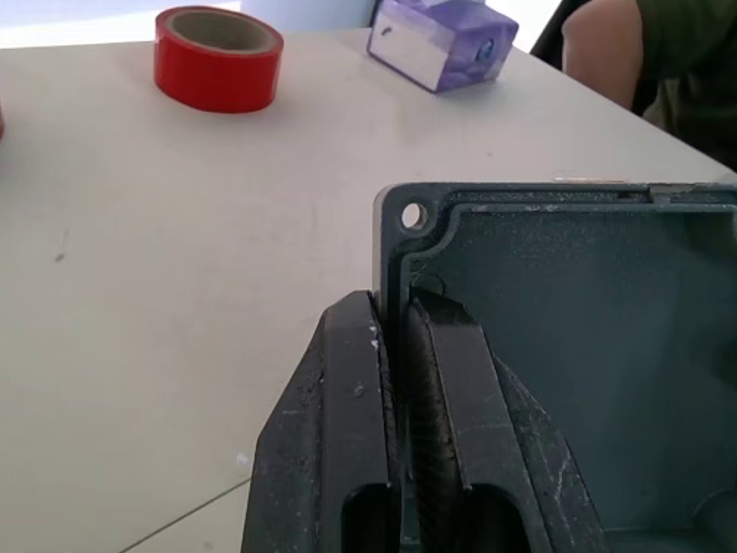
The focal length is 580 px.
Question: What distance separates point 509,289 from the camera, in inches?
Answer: 4.1 in

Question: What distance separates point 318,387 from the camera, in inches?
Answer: 2.8 in

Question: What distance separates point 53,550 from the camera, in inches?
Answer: 7.1 in

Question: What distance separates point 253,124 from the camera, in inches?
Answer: 16.4 in

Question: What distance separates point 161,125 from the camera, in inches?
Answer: 15.0 in

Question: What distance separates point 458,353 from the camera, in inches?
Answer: 2.9 in

